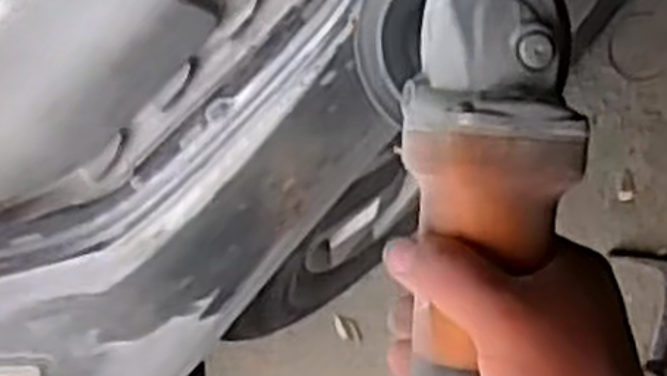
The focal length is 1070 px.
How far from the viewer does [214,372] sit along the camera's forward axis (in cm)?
139.5

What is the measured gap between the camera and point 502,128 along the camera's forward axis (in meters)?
0.427

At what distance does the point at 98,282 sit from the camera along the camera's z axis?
0.555 m

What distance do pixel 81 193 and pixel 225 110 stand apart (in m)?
0.077

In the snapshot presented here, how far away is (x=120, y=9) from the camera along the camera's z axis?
0.452 meters

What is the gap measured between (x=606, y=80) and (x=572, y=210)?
0.164 metres

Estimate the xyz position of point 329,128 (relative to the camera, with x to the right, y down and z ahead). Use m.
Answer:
(-0.002, -0.031, 0.569)

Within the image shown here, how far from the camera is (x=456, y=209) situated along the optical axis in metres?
0.435

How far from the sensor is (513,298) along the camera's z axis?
42.1cm

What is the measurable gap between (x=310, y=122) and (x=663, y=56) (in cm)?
81.8

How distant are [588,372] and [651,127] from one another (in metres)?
0.921

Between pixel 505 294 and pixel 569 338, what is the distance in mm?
31

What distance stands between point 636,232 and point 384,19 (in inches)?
34.08

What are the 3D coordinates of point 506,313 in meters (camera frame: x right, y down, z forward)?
(0.069, 0.050, 0.419)

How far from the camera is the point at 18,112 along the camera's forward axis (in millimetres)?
464

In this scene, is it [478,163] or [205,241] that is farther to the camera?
[205,241]

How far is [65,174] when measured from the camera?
20.03 inches

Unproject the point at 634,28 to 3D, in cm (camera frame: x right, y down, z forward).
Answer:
(36.0, -19.2, 125.4)

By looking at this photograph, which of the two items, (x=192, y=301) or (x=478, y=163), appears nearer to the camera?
(x=478, y=163)

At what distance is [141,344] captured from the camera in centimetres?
62.8
